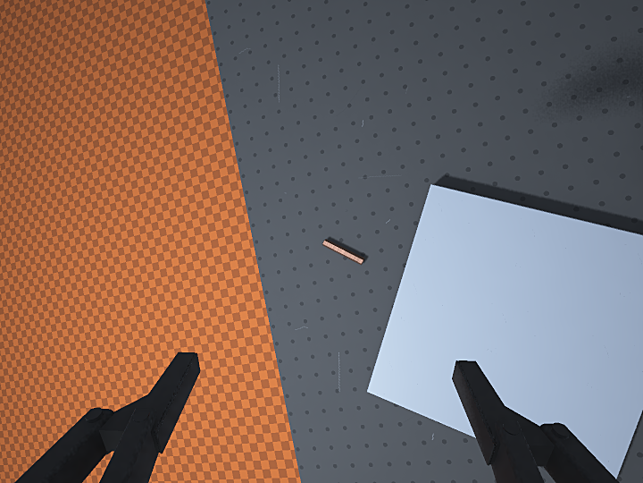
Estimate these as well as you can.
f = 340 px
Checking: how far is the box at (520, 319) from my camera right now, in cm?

33.9 cm.

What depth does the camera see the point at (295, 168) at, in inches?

16.9 in.

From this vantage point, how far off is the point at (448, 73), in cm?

37.7 cm.

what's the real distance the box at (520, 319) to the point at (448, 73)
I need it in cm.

27.0 cm.

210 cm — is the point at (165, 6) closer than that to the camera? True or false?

True.

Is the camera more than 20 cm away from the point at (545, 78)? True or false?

True.

